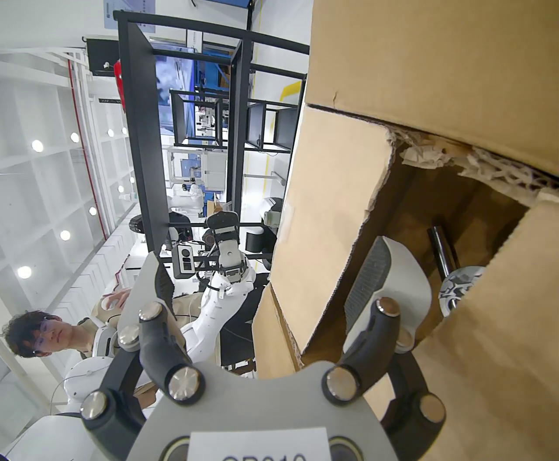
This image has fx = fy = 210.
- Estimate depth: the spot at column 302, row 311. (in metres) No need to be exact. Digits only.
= 0.22
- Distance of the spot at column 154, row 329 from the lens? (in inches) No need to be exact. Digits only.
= 3
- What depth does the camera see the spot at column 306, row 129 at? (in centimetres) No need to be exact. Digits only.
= 19
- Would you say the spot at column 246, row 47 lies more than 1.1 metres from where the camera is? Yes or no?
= No.
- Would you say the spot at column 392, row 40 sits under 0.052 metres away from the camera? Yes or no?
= No.
